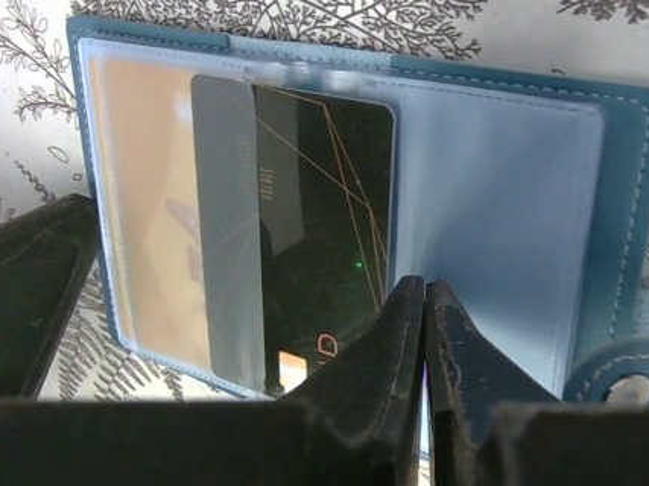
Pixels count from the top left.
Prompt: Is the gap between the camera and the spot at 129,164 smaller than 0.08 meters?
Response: no

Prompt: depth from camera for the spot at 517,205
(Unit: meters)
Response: 0.13

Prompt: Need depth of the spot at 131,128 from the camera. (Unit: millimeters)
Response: 178

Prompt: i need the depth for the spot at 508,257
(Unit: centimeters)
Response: 13

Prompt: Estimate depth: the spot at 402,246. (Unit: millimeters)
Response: 145

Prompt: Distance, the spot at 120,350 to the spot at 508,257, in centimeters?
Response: 15

